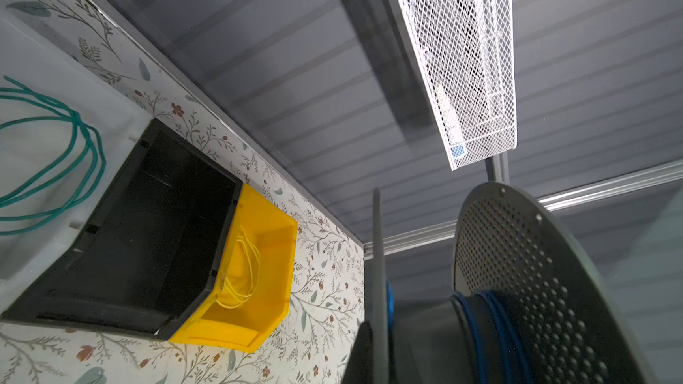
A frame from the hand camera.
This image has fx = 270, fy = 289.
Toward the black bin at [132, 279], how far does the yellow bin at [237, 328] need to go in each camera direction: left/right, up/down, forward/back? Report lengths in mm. Left: 85 mm, then up: 77 mm, then back: 54 mm
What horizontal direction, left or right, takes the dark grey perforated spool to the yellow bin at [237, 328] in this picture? Left
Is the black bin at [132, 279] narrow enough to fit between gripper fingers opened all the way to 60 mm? No
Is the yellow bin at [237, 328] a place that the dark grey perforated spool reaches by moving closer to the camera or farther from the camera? Farther
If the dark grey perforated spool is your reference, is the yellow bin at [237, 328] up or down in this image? Down
